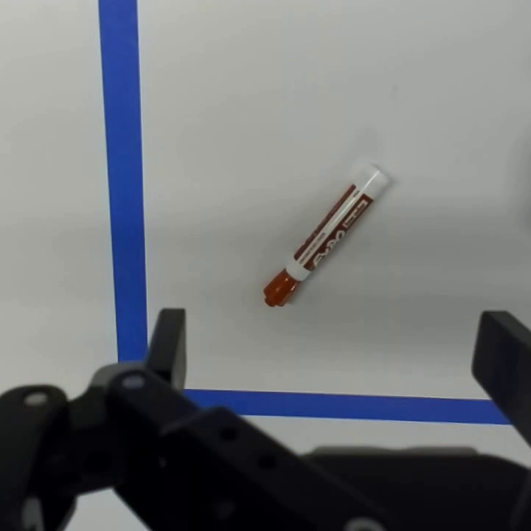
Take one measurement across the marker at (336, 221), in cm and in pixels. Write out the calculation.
Actual size ≈ 12.0 cm
Edge pixels: (266, 303), (381, 170)
Size in pixels = √((381 - 266)² + (303 - 170)²) = 176 px
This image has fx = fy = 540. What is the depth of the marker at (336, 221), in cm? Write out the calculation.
Distance = focal length × actual size / size in pixels = 540 × 12.0 / 176 = 36.8 cm
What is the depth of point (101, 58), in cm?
34.0
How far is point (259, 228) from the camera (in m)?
0.38
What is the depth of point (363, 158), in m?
0.36
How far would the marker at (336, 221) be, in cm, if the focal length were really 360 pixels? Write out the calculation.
Distance = focal length × actual size / size in pixels = 360 × 12.0 / 176 = 24.5 cm
